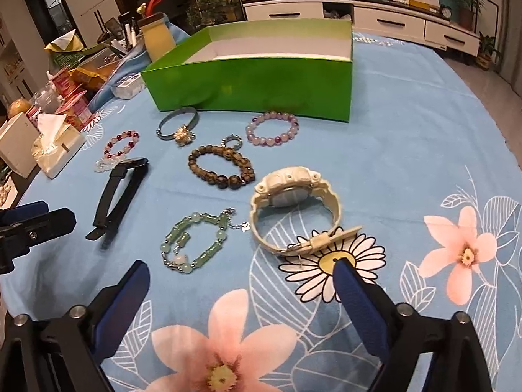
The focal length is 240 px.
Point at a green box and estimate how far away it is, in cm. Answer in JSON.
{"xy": [293, 66], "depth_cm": 20.3}
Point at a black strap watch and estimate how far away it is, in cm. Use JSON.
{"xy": [106, 224], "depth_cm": 19.4}
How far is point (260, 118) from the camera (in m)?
0.257
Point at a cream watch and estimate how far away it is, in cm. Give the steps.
Position in the image: (285, 187)
Edges: (266, 175), (320, 249)
Apparent size = sqrt((320 - 266)^2 + (249 - 175)^2) = 92 px
Actual size: about 6.2 cm
Depth = focal length * actual size / apparent size = 240 * 6.2 / 92 = 16.2 cm
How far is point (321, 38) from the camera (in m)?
0.321
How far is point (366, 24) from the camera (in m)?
1.235
